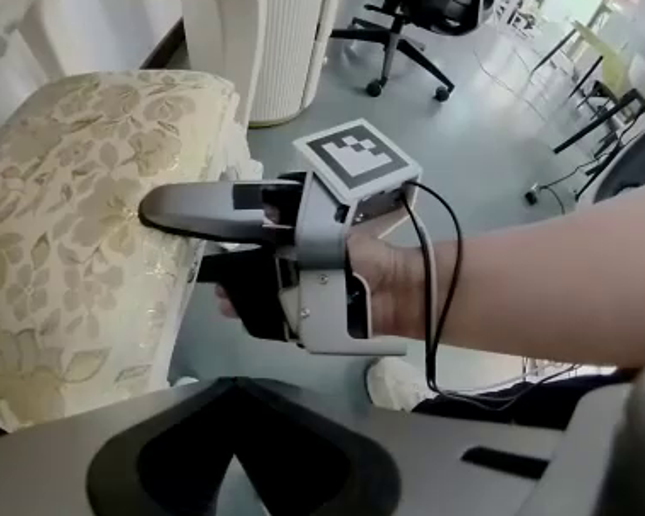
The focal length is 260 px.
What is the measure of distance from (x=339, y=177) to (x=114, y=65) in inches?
33.98

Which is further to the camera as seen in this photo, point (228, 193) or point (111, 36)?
point (111, 36)

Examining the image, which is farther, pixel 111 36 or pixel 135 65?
pixel 135 65

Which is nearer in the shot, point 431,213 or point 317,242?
point 317,242

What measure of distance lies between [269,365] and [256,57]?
0.54 meters

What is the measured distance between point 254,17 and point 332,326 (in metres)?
0.38

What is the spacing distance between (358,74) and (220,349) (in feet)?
3.84

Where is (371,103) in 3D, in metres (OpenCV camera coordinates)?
(0.215, -0.579, 0.934)

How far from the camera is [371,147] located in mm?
179

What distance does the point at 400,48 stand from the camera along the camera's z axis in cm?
101.6

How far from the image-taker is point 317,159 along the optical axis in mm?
165

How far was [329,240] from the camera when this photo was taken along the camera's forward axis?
0.484 ft

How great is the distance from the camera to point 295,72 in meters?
0.61

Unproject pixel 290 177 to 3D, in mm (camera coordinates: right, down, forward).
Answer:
(-20, -55, 173)

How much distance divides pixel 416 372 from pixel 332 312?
0.53 meters

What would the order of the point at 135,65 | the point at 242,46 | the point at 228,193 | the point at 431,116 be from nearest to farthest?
the point at 228,193, the point at 242,46, the point at 135,65, the point at 431,116

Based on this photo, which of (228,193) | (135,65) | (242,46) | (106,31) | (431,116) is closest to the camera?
(228,193)

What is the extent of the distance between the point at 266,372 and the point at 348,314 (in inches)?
15.37

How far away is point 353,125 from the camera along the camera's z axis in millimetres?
190

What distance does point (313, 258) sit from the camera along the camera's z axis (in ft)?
0.49

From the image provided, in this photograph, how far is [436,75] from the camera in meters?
1.04

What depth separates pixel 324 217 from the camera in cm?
15.0

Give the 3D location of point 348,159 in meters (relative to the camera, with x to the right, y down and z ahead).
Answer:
(0.019, -0.064, 0.169)
